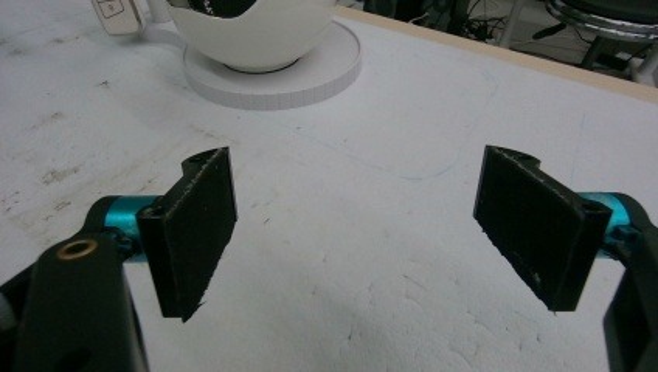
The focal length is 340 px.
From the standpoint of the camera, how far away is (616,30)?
749 millimetres

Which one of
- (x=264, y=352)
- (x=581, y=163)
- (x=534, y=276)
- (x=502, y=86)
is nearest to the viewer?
(x=534, y=276)

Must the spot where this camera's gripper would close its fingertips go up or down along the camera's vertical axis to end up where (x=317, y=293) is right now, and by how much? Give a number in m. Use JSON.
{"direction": "down", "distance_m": 0.047}

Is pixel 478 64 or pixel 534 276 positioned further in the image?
pixel 478 64

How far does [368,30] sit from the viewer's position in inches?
14.85

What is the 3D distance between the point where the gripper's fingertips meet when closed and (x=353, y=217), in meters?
0.09

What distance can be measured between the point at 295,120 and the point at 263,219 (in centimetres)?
9.7

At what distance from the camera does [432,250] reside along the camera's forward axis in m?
0.18

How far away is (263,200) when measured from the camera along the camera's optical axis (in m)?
0.21

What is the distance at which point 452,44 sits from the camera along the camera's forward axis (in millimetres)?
394

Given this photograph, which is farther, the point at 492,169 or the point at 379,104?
the point at 379,104

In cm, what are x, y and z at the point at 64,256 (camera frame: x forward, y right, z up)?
(6.3, -5.0, -1.3)

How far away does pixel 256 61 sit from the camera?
258 millimetres

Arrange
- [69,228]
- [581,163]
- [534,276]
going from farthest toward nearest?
[581,163], [69,228], [534,276]

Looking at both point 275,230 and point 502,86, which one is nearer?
point 275,230

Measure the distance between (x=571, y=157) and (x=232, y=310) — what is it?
245 mm

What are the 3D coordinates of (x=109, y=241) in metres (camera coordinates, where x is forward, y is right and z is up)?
(0.067, -0.044, -0.011)

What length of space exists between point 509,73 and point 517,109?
0.193ft

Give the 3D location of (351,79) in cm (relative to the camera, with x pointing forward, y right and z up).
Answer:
(29.8, 2.0, 9.4)

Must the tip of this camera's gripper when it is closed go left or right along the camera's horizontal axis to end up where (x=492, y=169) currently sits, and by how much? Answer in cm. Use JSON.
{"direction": "right", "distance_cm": 3.9}

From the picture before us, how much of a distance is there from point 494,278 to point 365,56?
0.24 meters

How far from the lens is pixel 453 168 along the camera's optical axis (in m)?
0.23

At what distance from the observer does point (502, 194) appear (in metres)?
0.10

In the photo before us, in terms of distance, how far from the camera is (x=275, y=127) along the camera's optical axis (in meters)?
0.26

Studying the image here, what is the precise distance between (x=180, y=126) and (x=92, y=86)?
0.369 feet

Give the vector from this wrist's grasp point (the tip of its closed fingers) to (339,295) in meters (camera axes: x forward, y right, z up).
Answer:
(0.055, -0.004, -0.048)

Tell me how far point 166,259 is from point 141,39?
0.37 m
